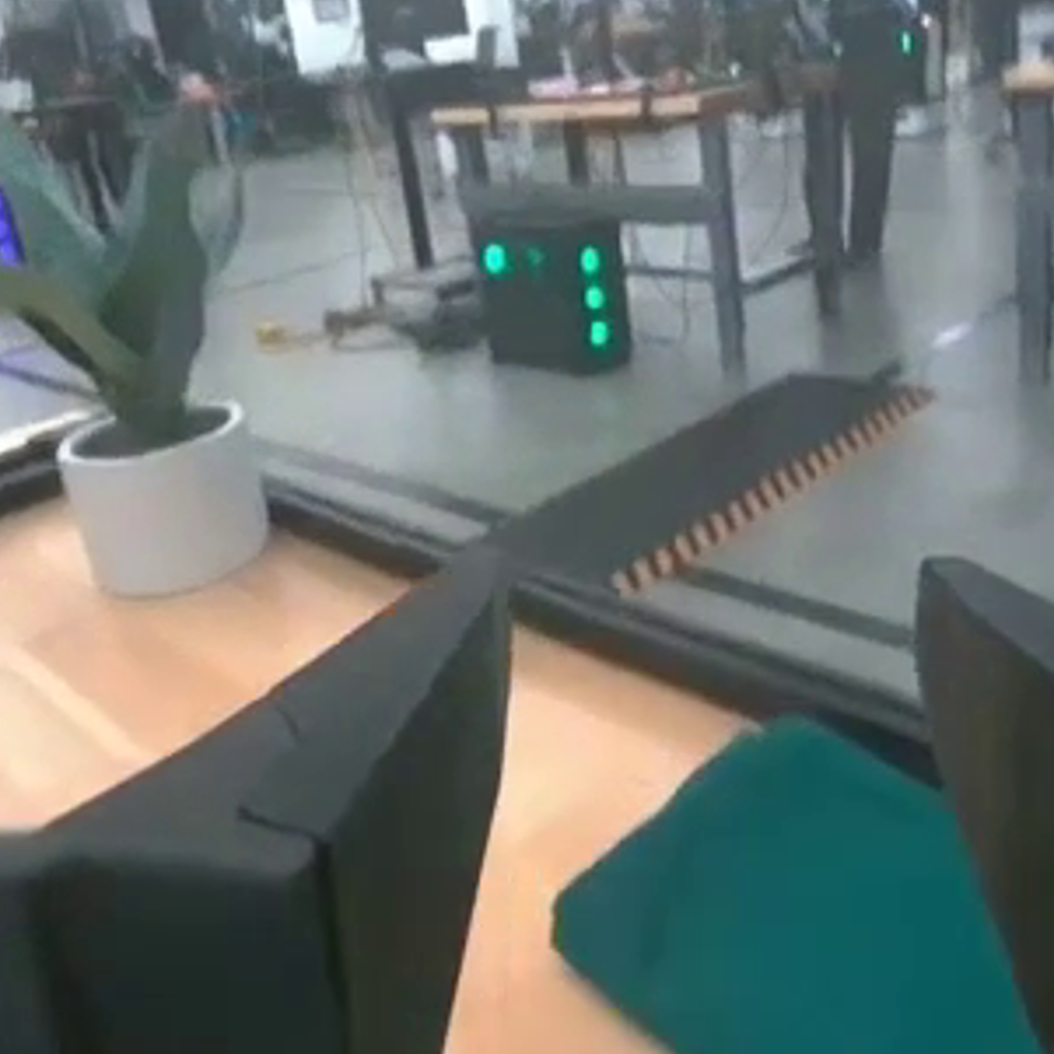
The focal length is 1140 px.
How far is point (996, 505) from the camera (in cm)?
254.7
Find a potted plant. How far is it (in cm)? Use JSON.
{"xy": [103, 288], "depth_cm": 53.8}
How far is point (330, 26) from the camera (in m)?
4.858
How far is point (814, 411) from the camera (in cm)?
326.7
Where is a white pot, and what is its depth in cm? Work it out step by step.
Position in the image: (173, 509)
Edges: (80, 518), (262, 482)
Span in the image = sqrt((262 - 80)^2 + (518 - 482)^2) = 186 px
Real span ≈ 9.0 cm
Depth = focal length * real span / span in the image = 1140 * 9.0 / 186 = 55.2 cm
